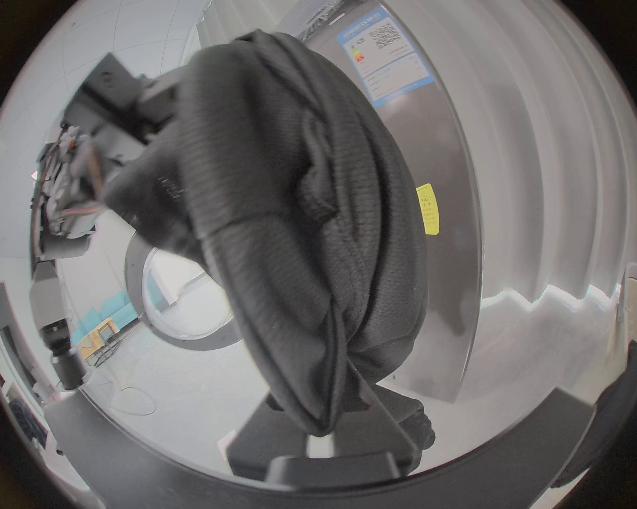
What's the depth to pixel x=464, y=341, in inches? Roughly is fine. 8 inches
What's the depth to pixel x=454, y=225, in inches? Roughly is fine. 6 inches
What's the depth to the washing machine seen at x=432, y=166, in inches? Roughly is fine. 5 inches
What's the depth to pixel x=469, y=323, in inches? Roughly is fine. 7 inches
